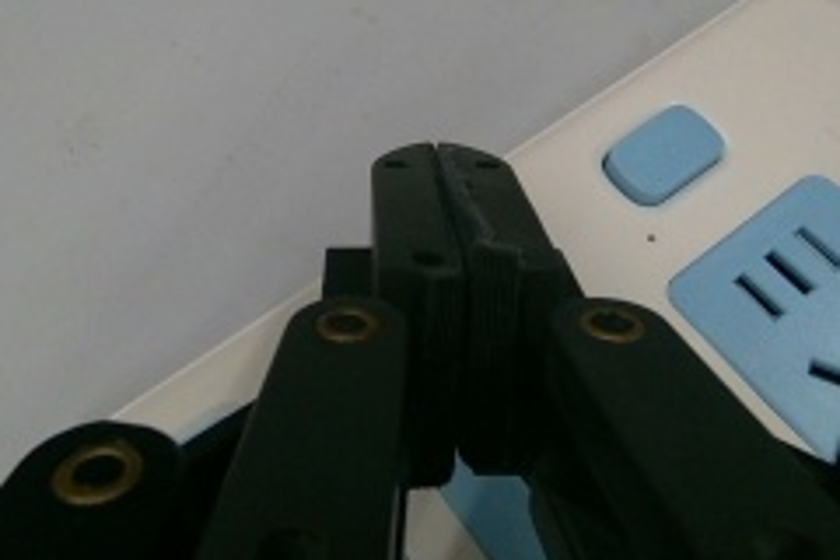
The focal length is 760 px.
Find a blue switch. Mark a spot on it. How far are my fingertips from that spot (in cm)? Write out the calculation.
Where the fingertips would meet: at (450, 246), depth: about 11.2 cm
Blue switch: at (663, 152), depth: about 11.3 cm
Forward = object depth - fingertip depth = 11.3 - 11.2 = 0.1 cm
Right of the fingertips: about 3.2 cm
Down from the fingertips: about -1.4 cm
Total distance = sqrt(forward^2 + right^2 + down^2) = sqrt(0.1^2 + 3.2^2 + (-1.4)^2) = 3.5 cm
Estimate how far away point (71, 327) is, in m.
0.140
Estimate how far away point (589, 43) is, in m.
0.162
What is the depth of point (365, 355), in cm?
6.9
